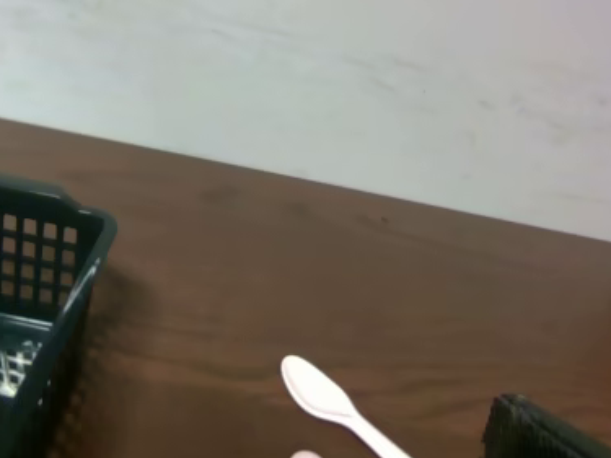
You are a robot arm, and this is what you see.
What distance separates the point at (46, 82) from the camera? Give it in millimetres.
540

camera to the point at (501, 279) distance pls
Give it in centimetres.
54.9

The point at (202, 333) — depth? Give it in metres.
0.360

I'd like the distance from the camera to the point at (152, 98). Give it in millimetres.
561

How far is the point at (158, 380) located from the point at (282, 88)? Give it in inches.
14.3

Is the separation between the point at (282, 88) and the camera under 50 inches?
yep

